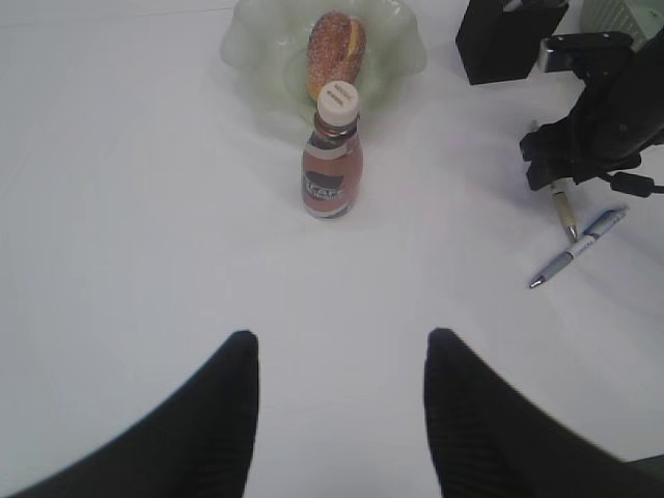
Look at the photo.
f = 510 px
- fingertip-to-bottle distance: 32 centimeters
